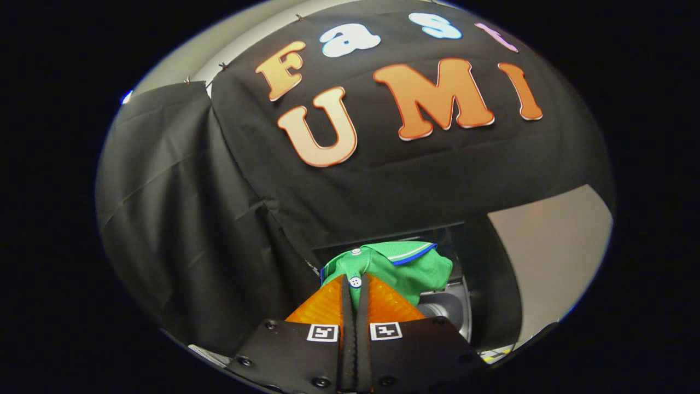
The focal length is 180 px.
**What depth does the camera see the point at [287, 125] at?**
62.0 centimeters

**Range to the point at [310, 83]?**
50.8 centimeters

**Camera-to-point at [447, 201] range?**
62.1 centimeters

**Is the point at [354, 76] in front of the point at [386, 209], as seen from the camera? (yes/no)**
Yes

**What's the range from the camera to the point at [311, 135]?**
62.3 centimeters

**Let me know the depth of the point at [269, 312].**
56.0 centimeters

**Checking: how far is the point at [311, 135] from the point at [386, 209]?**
44.7 centimeters

